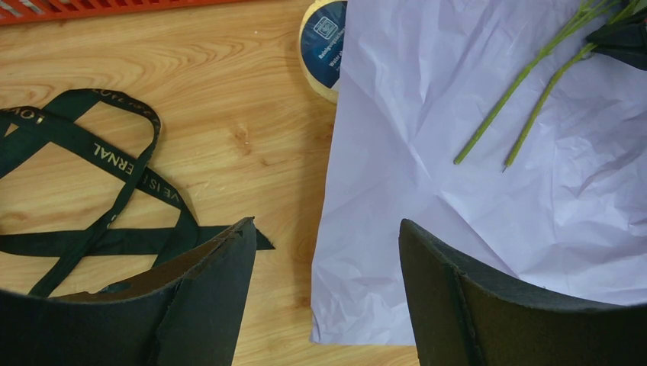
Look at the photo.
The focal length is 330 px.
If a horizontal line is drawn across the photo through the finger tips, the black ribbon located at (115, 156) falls above it.
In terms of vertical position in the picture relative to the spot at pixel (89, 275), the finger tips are further up.
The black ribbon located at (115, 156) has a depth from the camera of 0.31 meters.
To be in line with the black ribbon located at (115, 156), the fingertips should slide 0.20 meters left.
